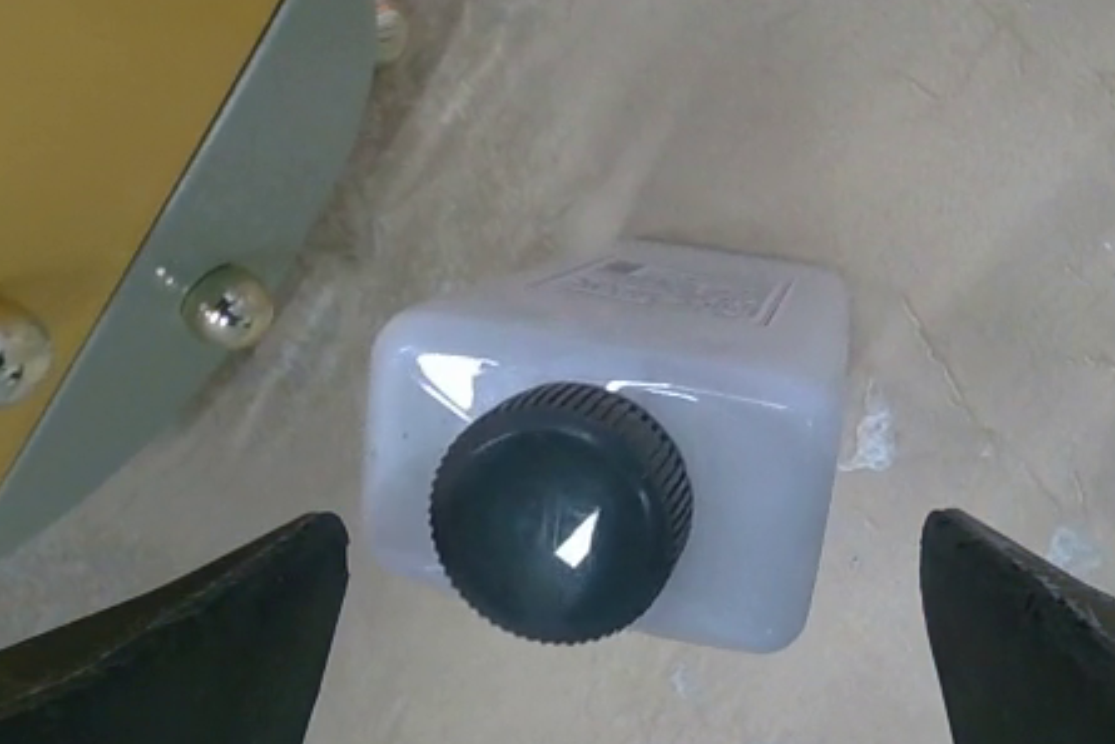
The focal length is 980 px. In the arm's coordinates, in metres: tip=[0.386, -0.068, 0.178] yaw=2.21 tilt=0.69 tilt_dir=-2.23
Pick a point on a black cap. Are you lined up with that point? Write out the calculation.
Black cap: pixel (562, 497)
Spot straight below the gripper: (630, 538)
Error right in the picture ≈ -0.004 m
Error up in the picture ≈ 0.012 m
Picture right, in the arm's axes = (cos(yaw), sin(yaw)) = (cos(2.21), sin(2.21)) = (-0.597, 0.803)
Picture up, in the arm's axes = (-sin(yaw), cos(yaw)) = (-0.803, -0.597)
Move = error right * picture right + error up * picture up = -0.004 * (-0.597, 0.803) + 0.012 * (-0.803, -0.597) = (-0.007, -0.010) m
Goal = tip + move = (0.386, -0.068) + (-0.007, -0.010) = (0.379, -0.078) m
Distance to move = sqrt((-0.007)^2 + (-0.010)^2) = 0.012 m
Lined up (within 0.02 m)? 0.012 < 0.02, so yes
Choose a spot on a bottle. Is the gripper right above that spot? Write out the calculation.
Bottle: pixel (602, 434)
Spot straight below the gripper: (630, 538)
Error right in the picture ≈ 0.001 m
Error up in the picture ≈ 0.020 m
Picture right, in the arm's axes = (cos(yaw), sin(yaw)) = (cos(2.21), sin(2.21)) = (-0.597, 0.803)
Picture up, in the arm's axes = (-sin(yaw), cos(yaw)) = (-0.803, -0.597)
Move = error right * picture right + error up * picture up = 0.001 * (-0.597, 0.803) + 0.020 * (-0.803, -0.597) = (-0.017, -0.011) m
Goal = tip + move = (0.386, -0.068) + (-0.017, -0.011) = (0.369, -0.079) m
Distance to move = sqrt((-0.017)^2 + (-0.011)^2) = 0.02025 m
Lined up (within 0.02 m)? 0.02025 >= 0.02, so no
